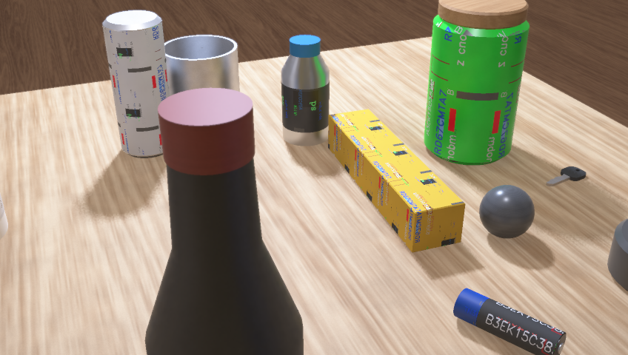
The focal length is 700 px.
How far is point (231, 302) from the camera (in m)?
0.238
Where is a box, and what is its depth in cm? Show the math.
Position in the image: (396, 181)
Opposite edges: (369, 198), (418, 159)
Span in pixels = sqrt((418 - 369)^2 + (198 - 159)^2) = 63 px
Physical span ≈ 5.4 cm
Depth = focal length * physical span / span in pixels = 700 * 5.4 / 63 = 60.0 cm
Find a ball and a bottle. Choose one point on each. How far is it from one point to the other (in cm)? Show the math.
Ball: pixel (506, 211), depth ≈ 53.9 cm
Bottle: pixel (305, 93), depth ≈ 68.2 cm
Offset across the image ≈ 19.0 cm
Depth offset = 68.2 - 53.9 = 14.3 cm
Straight-line distance = sqrt(offset across the image^2 + depth offset^2) = sqrt(19.0^2 + 14.3^2) = 23.8 cm
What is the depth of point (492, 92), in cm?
63.0
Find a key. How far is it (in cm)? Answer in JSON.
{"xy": [567, 175], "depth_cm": 64.8}
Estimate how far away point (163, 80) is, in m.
0.662
